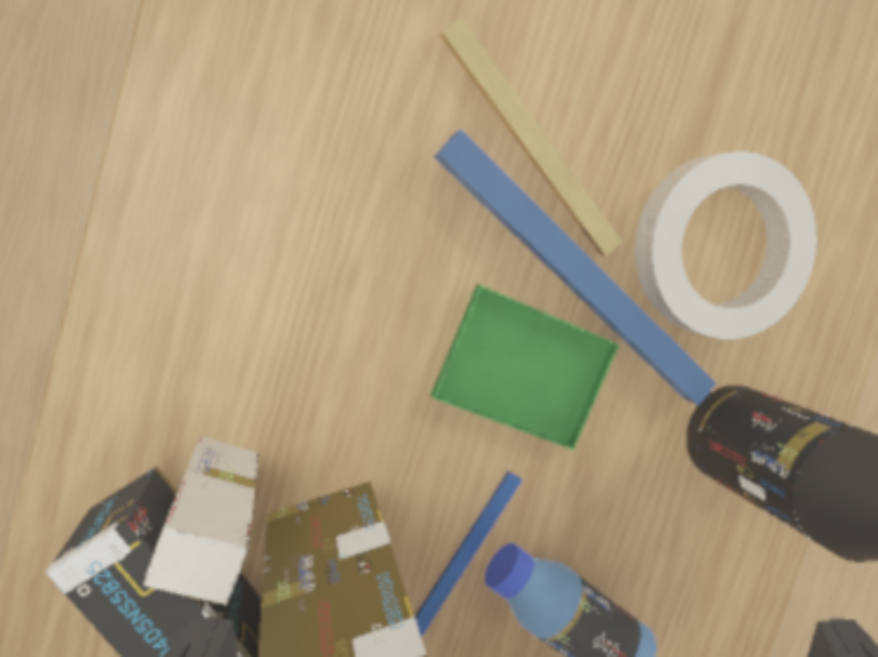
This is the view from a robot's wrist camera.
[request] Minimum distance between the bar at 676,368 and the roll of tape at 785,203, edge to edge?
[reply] 11 mm
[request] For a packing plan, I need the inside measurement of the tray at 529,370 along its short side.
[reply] 69 mm
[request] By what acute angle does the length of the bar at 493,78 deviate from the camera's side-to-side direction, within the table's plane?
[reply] 50 deg
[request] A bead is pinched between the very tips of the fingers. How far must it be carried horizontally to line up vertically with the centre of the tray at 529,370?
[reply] 104 mm
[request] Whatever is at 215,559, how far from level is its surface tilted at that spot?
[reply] 0 deg
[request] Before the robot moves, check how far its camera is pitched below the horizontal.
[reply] 76 deg
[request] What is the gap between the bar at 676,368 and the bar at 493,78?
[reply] 10 mm
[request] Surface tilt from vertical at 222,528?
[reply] 0 deg
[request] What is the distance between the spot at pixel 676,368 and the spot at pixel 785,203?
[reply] 121 mm
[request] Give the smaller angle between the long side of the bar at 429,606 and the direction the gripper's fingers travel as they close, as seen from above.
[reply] 57 deg
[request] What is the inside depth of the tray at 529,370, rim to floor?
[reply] 9 mm
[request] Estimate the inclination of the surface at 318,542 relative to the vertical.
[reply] 0 deg
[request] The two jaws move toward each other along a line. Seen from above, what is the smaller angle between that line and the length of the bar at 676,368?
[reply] 41 deg
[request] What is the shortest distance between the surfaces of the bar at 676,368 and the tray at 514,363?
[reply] 5 mm
